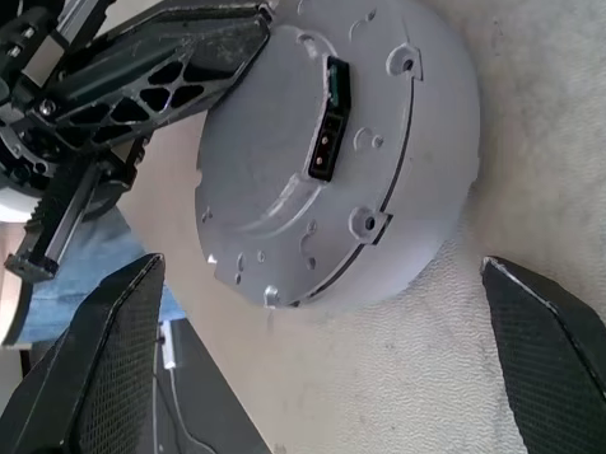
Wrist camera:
1. I want to know how far the spot at [89, 324] is from the camera.
a. 74 millimeters b. 127 millimeters
a
2. Can you tell how far the spot at [91, 73] is from the camera?
a. 127 millimeters b. 197 millimeters c. 306 millimeters d. 476 millimeters
a
3. Could you estimate how far the spot at [427, 221] is from the camera?
a. 59 millimeters b. 388 millimeters c. 206 millimeters d. 110 millimeters
d
4. what depth is the spot at [329, 347] at
a. 530 millimeters b. 991 millimeters c. 284 millimeters d. 152 millimeters
d
5. The spot at [329, 347] to the spot at [91, 73], how far?
a. 52 millimeters b. 198 millimeters c. 387 millimeters d. 102 millimeters
d
